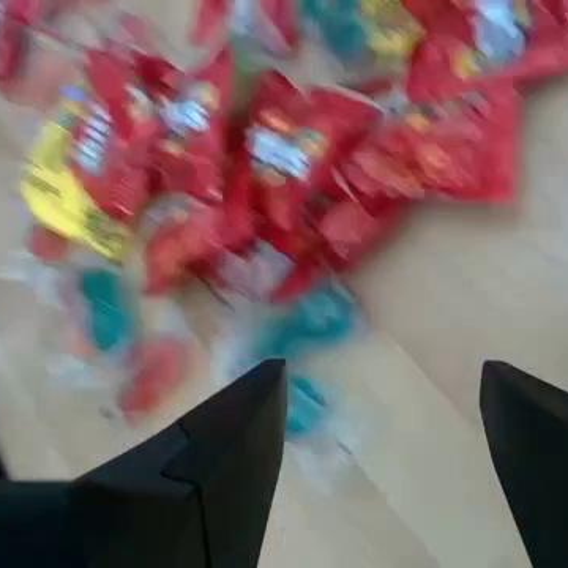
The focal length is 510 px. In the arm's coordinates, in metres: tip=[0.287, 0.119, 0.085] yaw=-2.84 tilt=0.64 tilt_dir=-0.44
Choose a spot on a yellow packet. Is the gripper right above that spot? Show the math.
Yellow packet: pixel (60, 204)
Where the gripper would land: (485, 350)
Offset right in the image ≈ -0.222 m
Offset up in the image ≈ 0.072 m
Image right, in the arm's axes = (cos(yaw), sin(yaw)) = (cos(-2.84), sin(-2.84)) = (-0.955, -0.297)
Image up, in the arm's axes = (-sin(yaw), cos(yaw)) = (0.297, -0.955)
Move = offset right · image right + offset up · image up = -0.222 · (-0.955, -0.297) + 0.072 · (0.297, -0.955) = (0.233, -0.003) m
Target = tip + move = (0.287, 0.119) + (0.233, -0.003) = (0.520, 0.116) m
Distance to move = √(0.233² + (-0.003)²) = 0.233 m
Lined up (within 0.02 m)? 0.233 ≥ 0.02, so no
